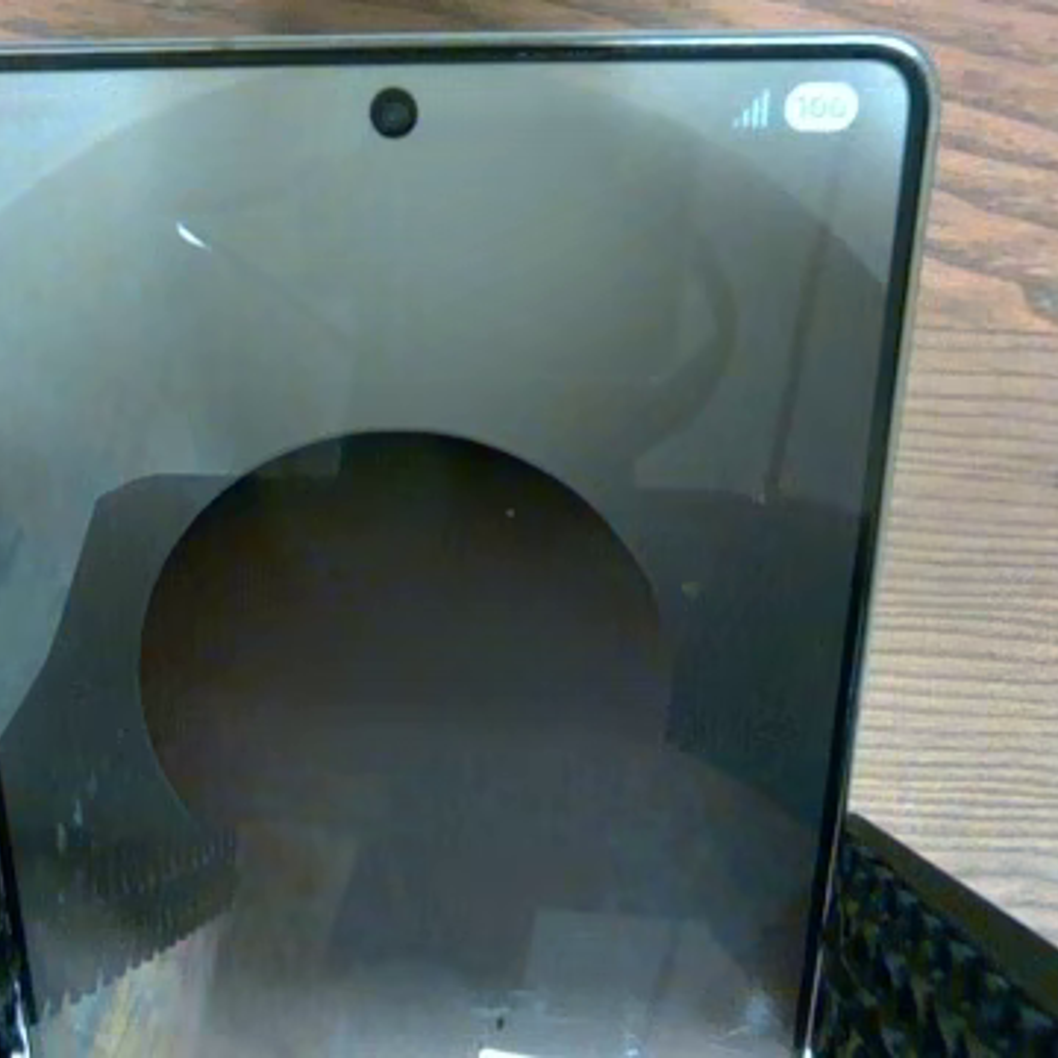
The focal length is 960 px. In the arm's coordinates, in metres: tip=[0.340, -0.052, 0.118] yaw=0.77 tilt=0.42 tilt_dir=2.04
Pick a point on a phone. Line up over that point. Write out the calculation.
Phone: pixel (407, 318)
Spot straight below the gripper: (421, 869)
Gap right in the image ≈ -0.004 m
Gap up in the image ≈ 0.051 m
Image right, in the arm's axes = (cos(yaw), sin(yaw)) = (cos(0.77), sin(0.77)) = (0.718, 0.696)
Image up, in the arm's axes = (-sin(yaw), cos(yaw)) = (-0.696, 0.718)
Move = gap right · image right + gap up · image up = -0.004 · (0.718, 0.696) + 0.051 · (-0.696, 0.718) = (-0.038, 0.034) m
Target = tip + move = (0.340, -0.052) + (-0.038, 0.034) = (0.302, -0.018) m
Length of the move = √((-0.038)² + 0.034²) = 0.051 m
Already lined up (within 0.02 m)? 0.051 ≥ 0.02, so no
